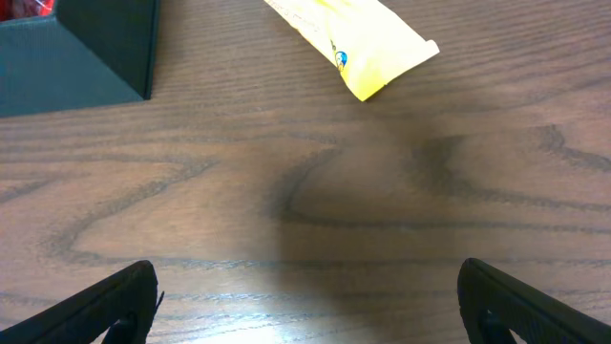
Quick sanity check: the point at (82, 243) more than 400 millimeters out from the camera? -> No
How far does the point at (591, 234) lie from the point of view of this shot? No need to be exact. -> 169 millimeters
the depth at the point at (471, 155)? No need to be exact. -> 188 millimeters
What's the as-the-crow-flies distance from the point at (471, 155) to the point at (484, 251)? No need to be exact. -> 57 millimeters
